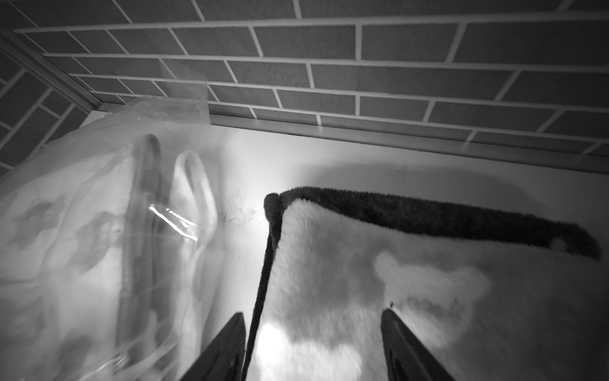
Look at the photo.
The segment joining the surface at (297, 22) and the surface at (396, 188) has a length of 21.7 cm.
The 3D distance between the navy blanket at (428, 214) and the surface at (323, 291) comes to 11.3 cm.
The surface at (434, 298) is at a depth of 14.5 cm.
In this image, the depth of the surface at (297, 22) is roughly 22.8 cm.
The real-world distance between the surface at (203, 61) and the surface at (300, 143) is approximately 18.3 cm.
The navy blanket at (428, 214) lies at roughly 18.7 cm from the camera.
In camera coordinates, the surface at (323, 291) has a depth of 14.8 cm.
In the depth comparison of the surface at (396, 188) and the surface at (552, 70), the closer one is the surface at (552, 70).
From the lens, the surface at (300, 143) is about 34.4 cm away.
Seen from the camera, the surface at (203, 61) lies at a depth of 32.0 cm.
